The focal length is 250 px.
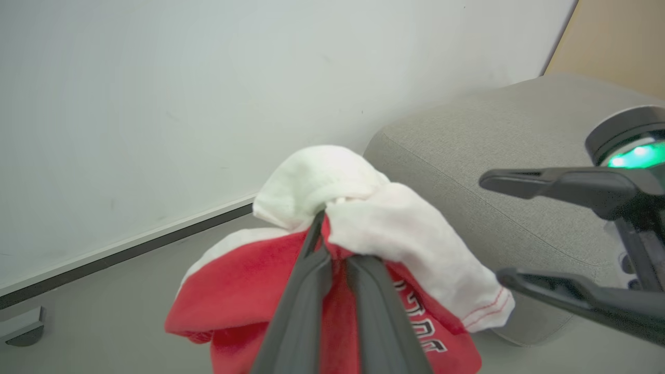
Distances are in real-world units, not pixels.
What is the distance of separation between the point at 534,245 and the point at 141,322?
2.711 feet

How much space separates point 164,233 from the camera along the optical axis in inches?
27.91

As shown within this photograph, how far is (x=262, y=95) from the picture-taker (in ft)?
2.143

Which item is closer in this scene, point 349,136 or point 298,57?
point 298,57

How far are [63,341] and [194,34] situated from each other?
74.1 centimetres

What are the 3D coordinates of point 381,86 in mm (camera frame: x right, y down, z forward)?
(161, -374, 846)

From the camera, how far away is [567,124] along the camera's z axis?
577mm

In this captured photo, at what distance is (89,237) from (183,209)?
225mm

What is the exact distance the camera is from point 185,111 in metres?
0.577

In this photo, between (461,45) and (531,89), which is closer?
(531,89)

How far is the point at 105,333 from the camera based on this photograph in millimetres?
554

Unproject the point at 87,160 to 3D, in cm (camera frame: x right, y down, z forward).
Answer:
(-52.9, -8.0, 52.4)

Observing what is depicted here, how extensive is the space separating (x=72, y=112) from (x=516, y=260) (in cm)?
85.7

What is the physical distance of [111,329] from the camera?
0.562 meters

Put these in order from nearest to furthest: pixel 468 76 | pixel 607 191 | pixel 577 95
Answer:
pixel 607 191
pixel 577 95
pixel 468 76

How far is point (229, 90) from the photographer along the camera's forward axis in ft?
1.981

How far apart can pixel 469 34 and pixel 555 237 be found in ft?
2.826

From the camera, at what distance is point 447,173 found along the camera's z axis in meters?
0.508

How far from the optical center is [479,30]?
3.037 feet

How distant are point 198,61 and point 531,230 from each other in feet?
2.357

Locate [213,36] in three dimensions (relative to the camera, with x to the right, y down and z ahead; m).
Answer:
(-0.252, -0.343, 0.525)

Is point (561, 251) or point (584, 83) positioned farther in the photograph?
point (584, 83)

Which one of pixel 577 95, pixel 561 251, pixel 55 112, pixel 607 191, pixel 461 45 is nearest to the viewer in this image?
pixel 607 191
